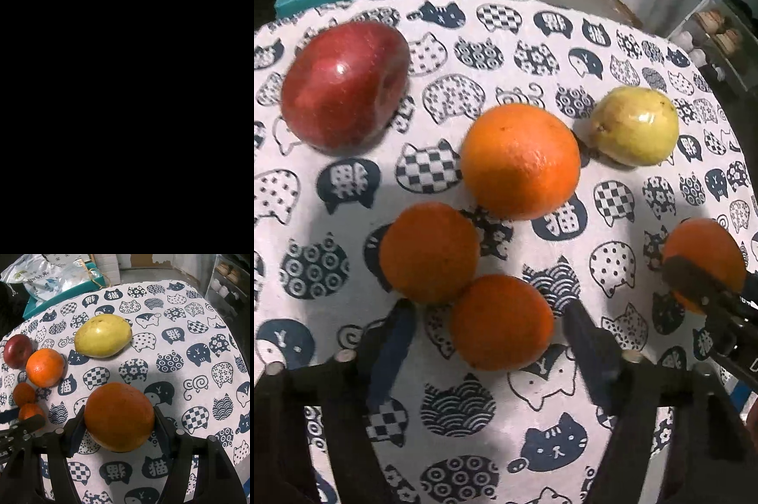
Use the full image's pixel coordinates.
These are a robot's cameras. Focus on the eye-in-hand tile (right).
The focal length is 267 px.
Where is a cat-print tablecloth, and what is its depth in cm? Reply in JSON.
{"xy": [273, 200], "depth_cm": 11.4}
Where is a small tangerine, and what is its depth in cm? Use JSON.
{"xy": [501, 322], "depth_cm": 9.9}
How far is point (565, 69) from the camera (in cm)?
18.8
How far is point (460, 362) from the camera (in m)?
0.12
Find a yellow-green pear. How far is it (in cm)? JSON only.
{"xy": [636, 131], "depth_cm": 13.6}
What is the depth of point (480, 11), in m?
0.16
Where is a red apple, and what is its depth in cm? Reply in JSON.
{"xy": [345, 85], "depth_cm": 8.6}
